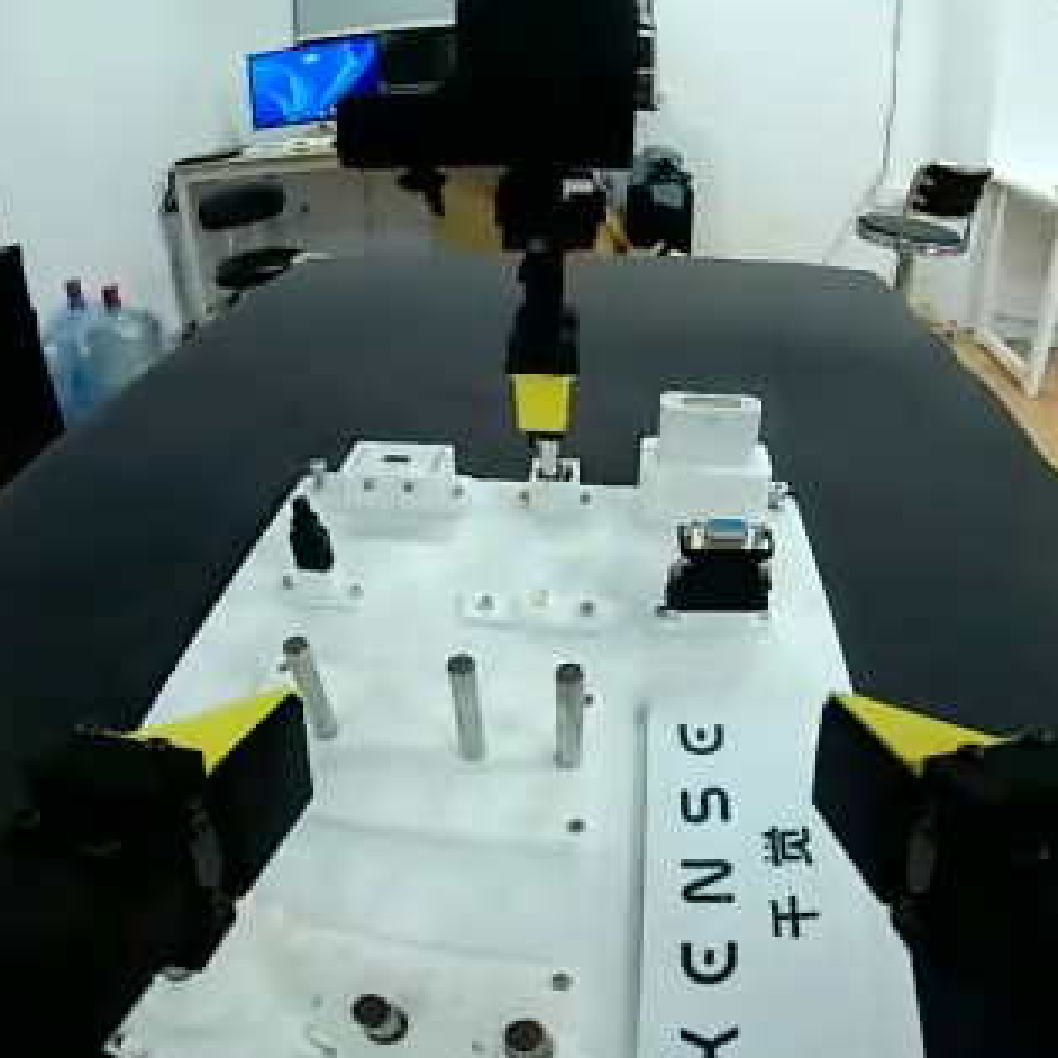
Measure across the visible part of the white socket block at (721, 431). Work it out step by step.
Physical span: about 4.4 cm
Opposite edges: (662, 428), (760, 434)
Span in pixels = sqrt((760 - 662)^2 + (434 - 428)^2) = 98 px
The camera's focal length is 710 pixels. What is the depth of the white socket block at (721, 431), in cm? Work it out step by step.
Distance = focal length * physical span / span in pixels = 710 * 4.4 / 98 = 31.9 cm
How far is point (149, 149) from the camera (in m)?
2.28
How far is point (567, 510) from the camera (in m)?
0.34
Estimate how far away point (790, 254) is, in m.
3.03
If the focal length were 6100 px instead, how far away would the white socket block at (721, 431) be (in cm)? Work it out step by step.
Distance = focal length * physical span / span in pixels = 6100 * 4.4 / 98 = 273.9 cm
